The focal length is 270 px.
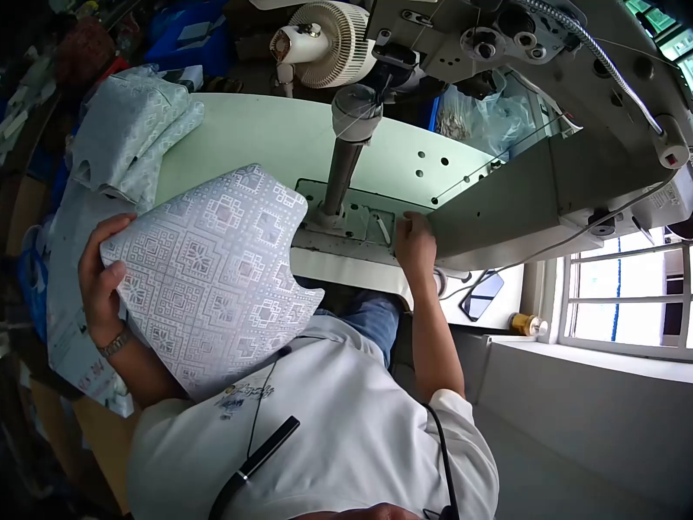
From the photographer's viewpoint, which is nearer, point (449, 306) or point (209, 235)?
point (209, 235)

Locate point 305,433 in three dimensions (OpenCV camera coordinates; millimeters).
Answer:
(-42, 169, 220)

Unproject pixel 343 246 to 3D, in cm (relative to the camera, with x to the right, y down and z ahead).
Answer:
(-0.8, -3.3, 67.1)

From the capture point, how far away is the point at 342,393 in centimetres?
29.5

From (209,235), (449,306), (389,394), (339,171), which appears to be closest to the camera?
(209,235)

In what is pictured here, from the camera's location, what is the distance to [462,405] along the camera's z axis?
13.99 inches

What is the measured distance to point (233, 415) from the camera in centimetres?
23.1

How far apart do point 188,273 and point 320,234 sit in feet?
1.365

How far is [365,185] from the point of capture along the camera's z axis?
0.692m

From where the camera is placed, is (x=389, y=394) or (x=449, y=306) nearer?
(x=389, y=394)

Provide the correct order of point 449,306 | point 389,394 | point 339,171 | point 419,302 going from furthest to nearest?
point 449,306 → point 419,302 → point 339,171 → point 389,394

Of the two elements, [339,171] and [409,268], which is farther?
[409,268]

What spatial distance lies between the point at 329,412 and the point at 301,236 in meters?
0.467

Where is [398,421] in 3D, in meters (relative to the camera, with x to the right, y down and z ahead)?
(0.057, 0.180, 0.255)

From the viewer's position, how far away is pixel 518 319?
26.36 inches

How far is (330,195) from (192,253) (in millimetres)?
294

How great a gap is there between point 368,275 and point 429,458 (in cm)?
50.3

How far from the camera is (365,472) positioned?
0.181 m

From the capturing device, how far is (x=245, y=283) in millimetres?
311

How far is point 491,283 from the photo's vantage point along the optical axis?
0.718 meters

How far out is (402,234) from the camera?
1.684 feet

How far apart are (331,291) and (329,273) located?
0.646 meters

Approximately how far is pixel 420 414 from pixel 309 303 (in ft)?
0.754
